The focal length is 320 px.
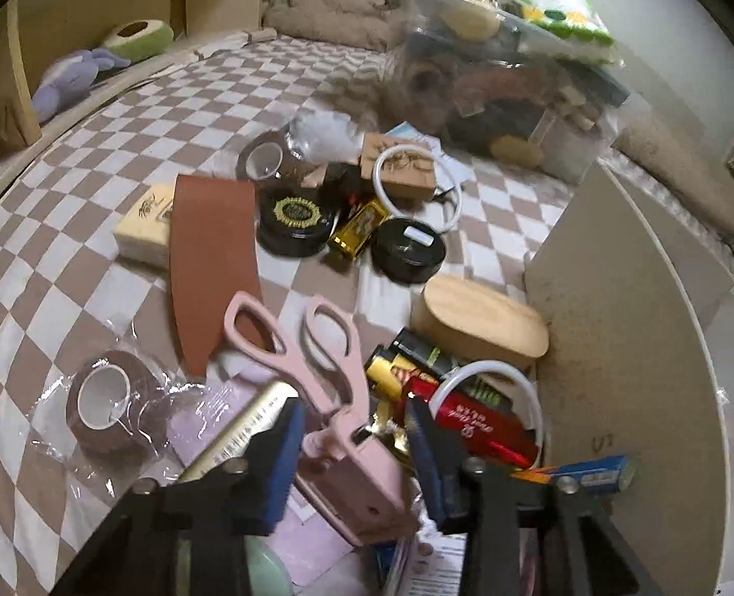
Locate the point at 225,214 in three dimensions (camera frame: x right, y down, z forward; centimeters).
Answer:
(-7.2, -4.4, 14.6)

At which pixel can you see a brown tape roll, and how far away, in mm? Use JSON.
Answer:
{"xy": [109, 399], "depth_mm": 91}

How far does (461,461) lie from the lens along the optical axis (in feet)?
0.255

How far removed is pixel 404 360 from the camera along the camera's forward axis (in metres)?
0.158

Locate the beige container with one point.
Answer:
[637, 383]

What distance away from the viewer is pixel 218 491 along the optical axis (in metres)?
0.061

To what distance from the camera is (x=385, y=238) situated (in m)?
0.206

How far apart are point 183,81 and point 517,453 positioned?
1.976 ft

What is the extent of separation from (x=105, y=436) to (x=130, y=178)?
0.229 m

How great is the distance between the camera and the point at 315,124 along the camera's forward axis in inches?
9.24

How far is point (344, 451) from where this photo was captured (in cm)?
9.7

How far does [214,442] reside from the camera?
10.5cm

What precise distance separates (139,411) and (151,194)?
0.143 meters

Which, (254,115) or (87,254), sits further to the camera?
(254,115)

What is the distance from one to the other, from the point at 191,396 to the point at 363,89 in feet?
1.570

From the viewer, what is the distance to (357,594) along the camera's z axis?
0.089m

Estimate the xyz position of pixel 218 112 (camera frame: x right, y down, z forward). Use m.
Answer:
(-0.172, -0.227, 0.300)

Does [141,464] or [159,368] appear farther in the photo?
[159,368]

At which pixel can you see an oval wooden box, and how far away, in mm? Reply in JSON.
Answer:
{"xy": [483, 328], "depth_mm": 166}

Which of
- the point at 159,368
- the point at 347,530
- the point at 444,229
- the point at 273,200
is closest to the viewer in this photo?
the point at 347,530
